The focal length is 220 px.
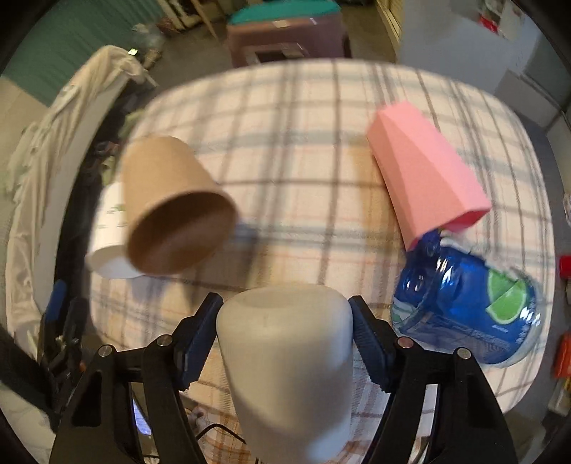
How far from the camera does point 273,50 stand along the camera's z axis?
423 mm

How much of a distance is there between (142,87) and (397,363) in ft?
6.366

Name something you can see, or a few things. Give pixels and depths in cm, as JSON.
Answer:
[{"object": "plain white cup", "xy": [289, 371], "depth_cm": 7.7}, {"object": "blue lime-label bottle", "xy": [468, 311], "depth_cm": 7.4}, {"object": "pink faceted cup", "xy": [425, 175], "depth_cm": 10.4}, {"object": "brown cup", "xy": [171, 211], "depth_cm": 19.0}]

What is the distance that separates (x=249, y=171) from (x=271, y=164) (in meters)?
0.020

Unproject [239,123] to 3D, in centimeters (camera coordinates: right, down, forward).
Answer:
(-4.8, -12.1, 20.4)

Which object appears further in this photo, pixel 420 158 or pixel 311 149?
pixel 311 149

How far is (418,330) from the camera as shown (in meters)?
0.093

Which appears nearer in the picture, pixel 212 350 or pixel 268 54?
pixel 212 350

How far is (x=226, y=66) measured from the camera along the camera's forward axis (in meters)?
1.004

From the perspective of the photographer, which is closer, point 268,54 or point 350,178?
point 350,178

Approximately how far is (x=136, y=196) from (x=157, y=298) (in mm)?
117

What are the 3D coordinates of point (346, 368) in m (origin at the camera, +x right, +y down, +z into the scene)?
(0.028, 0.060, 0.087)

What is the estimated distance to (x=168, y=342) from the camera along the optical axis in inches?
2.77

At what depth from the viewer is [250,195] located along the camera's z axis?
7.22 inches

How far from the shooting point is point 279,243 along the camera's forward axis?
17.0 cm

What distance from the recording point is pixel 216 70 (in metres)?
1.013

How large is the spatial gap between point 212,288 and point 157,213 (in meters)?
0.090

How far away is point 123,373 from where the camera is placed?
55 millimetres
